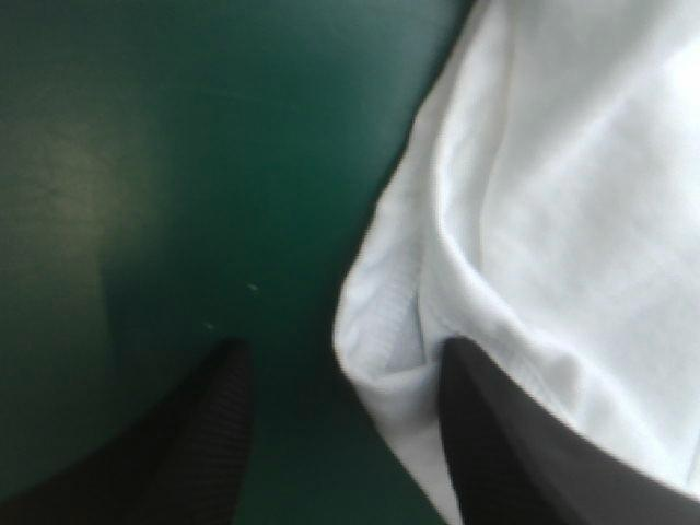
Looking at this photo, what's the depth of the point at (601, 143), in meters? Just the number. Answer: 0.116
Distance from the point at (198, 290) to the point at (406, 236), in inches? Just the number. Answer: 1.9
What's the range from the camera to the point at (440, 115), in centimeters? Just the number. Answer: 11.3
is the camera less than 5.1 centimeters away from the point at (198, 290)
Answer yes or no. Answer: No.
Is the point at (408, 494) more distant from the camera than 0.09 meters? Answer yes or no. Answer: Yes.
